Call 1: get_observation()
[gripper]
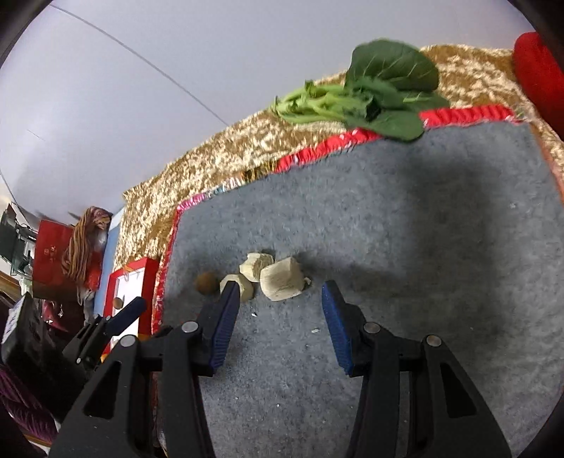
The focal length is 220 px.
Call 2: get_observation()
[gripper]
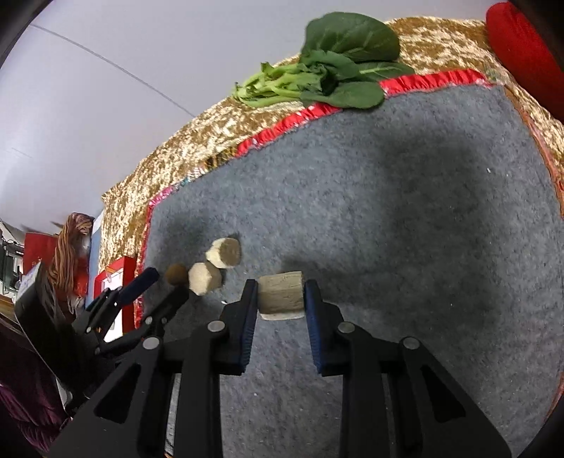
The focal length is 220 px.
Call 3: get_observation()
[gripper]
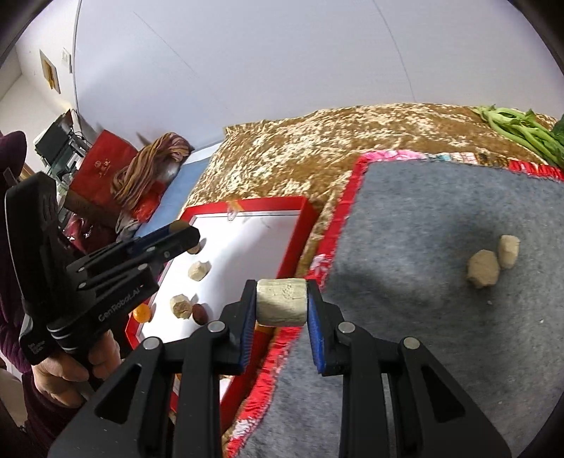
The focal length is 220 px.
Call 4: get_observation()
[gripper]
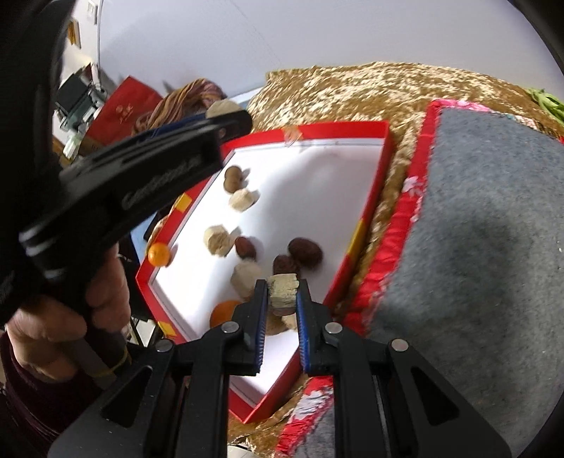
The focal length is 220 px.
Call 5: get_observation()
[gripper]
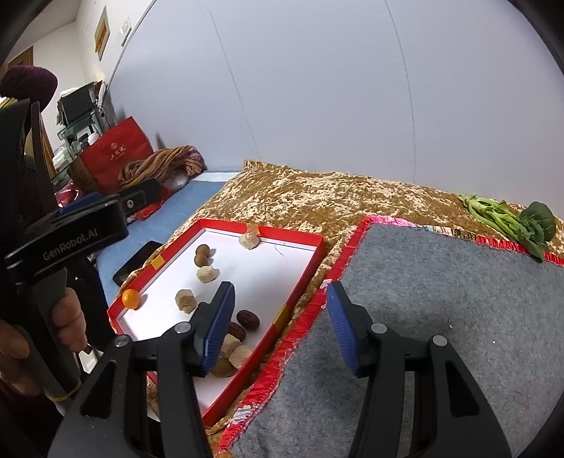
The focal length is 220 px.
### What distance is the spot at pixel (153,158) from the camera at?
Approximately 601 mm

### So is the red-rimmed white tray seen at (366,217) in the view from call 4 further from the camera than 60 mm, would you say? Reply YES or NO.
YES

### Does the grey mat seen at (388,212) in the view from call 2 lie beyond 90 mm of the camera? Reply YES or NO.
YES

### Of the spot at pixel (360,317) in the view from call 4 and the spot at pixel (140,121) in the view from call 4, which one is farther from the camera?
The spot at pixel (140,121) in the view from call 4

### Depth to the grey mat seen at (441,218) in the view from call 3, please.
Approximately 143 mm

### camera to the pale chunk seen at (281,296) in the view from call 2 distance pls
Approximately 110 mm

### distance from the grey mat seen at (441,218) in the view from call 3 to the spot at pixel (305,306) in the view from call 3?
Approximately 134 mm

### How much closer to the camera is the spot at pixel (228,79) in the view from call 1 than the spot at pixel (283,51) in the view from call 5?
88 mm

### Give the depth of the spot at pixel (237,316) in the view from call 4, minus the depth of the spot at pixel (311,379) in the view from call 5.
-69 mm

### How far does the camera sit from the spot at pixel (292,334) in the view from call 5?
Approximately 193 mm

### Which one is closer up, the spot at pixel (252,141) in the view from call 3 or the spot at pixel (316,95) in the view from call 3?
The spot at pixel (316,95) in the view from call 3

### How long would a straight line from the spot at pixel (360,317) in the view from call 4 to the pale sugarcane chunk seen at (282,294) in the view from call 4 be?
Approximately 48 mm

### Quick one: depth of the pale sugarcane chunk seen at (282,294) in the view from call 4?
Approximately 110 mm

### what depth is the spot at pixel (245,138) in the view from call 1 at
Approximately 254 mm

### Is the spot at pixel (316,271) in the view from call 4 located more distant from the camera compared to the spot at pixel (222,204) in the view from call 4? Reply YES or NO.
NO

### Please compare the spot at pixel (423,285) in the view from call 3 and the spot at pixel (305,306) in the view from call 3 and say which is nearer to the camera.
The spot at pixel (305,306) in the view from call 3

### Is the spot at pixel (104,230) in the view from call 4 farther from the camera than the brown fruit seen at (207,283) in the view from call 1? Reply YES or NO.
NO

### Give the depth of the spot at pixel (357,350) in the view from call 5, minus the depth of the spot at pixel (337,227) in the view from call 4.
-97 mm

